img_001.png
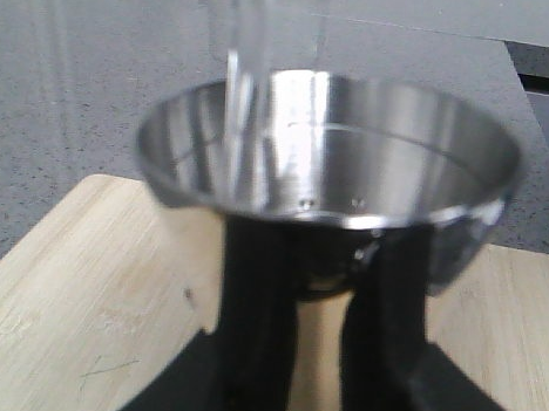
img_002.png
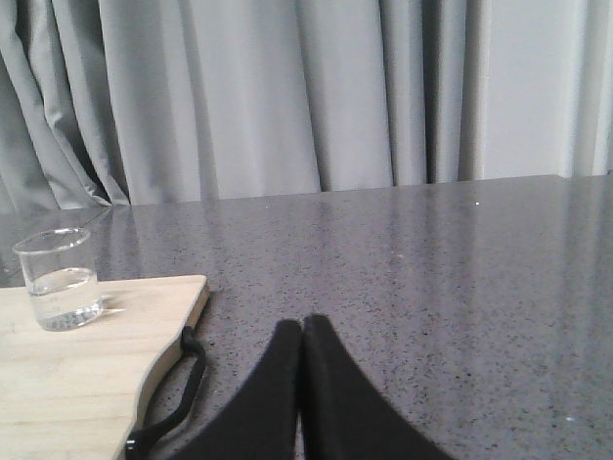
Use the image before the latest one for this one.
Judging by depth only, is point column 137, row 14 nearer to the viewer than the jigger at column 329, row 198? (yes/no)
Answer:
No
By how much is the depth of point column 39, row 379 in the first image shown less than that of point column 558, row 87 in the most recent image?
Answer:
44.9 centimetres
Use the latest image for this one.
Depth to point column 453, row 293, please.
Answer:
Around 38.1 centimetres
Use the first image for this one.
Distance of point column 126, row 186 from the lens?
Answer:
Around 33.1 centimetres
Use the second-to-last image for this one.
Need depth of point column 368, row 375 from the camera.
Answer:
Around 7.5 centimetres
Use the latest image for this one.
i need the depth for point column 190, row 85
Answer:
Around 70.8 centimetres
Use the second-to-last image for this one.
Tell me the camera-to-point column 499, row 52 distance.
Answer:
Around 65.4 centimetres
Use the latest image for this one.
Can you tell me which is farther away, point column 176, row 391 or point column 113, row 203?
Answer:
Point column 113, row 203
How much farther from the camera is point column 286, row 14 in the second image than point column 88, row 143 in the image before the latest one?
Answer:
23.9 centimetres
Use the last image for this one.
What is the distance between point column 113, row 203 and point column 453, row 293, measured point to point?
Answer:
Around 54.7 centimetres
